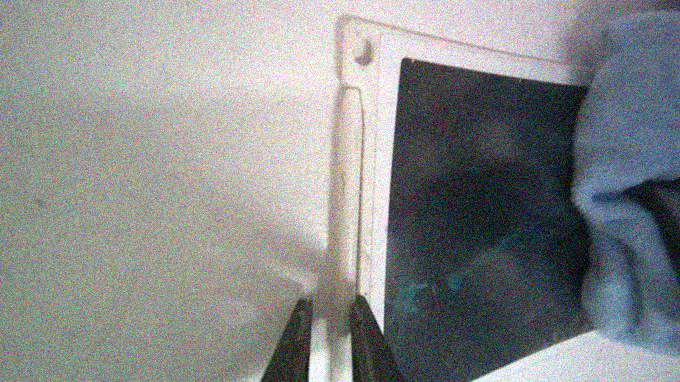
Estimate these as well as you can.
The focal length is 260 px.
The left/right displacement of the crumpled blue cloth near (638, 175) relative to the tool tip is 14 centimeters to the right.
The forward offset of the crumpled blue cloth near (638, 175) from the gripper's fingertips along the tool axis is 4 centimeters.
